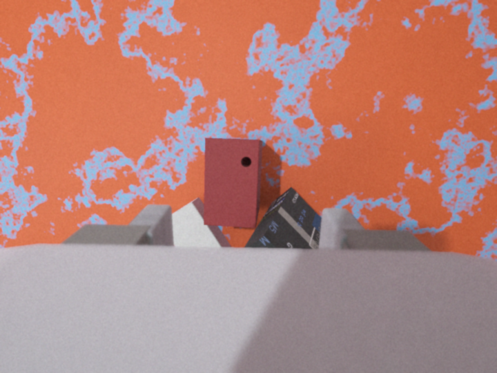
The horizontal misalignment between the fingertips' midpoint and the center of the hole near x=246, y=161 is 0.024 metres.
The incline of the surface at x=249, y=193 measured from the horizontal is 0 deg.
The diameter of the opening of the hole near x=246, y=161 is 0.008 metres.
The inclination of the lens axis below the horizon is 80 deg.
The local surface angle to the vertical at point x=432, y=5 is 90 deg.
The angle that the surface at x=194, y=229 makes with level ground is 0 deg.
